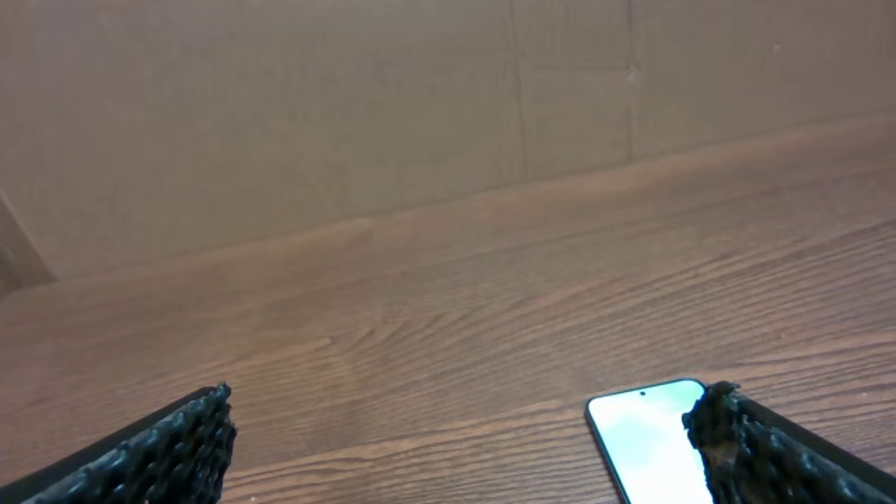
(1) In the eye-in-hand camera, how far vertically is the phone from the gripper's approach line?
Options: up by 142 mm | down by 142 mm
Solution: down by 142 mm
(2) Looking at the gripper, is the phone off to its left or its right?
Options: left | right
Solution: right
(3) Advance the TCP 70 mm along its approach direction: would it remain short of the phone?
Options: No | Yes
Solution: Yes
